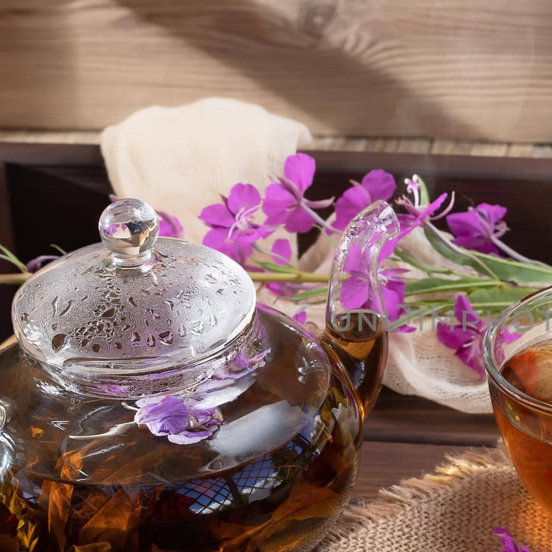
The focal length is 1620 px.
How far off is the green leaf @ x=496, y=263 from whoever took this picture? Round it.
Roughly 65 centimetres
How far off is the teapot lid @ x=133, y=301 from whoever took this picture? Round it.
Roughly 49 centimetres
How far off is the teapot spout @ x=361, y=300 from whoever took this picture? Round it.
Roughly 55 centimetres
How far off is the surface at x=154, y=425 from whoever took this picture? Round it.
Roughly 49 centimetres
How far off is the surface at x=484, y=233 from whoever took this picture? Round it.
Roughly 66 centimetres
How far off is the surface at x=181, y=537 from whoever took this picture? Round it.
Roughly 49 centimetres
